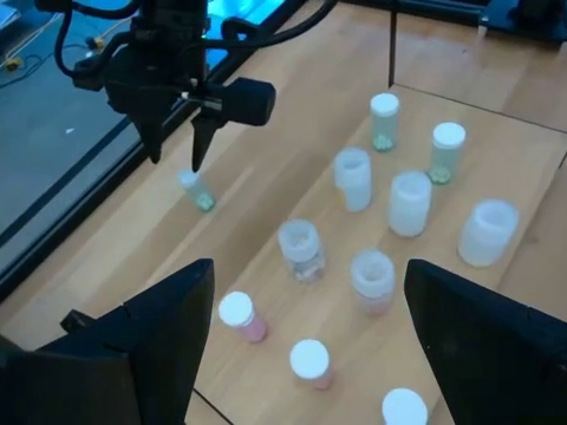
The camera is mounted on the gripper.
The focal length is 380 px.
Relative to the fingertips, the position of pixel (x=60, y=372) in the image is lower.
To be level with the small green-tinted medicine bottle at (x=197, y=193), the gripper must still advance 0.343 metres.
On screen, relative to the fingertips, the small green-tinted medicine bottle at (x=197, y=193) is higher.
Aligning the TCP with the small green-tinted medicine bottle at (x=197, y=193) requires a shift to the left.
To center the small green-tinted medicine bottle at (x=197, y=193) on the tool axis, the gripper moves 0.103 metres left and 0.075 metres down.
